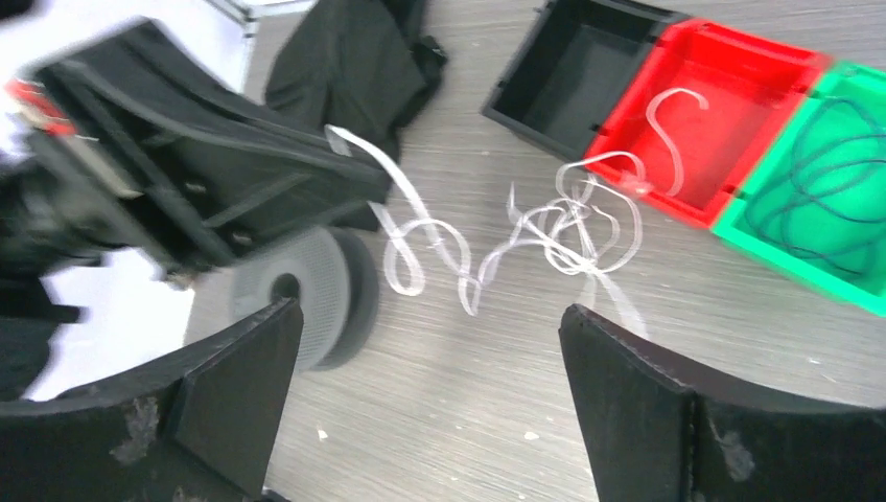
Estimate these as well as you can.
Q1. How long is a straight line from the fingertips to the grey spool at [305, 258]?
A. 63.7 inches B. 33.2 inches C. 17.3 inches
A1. C

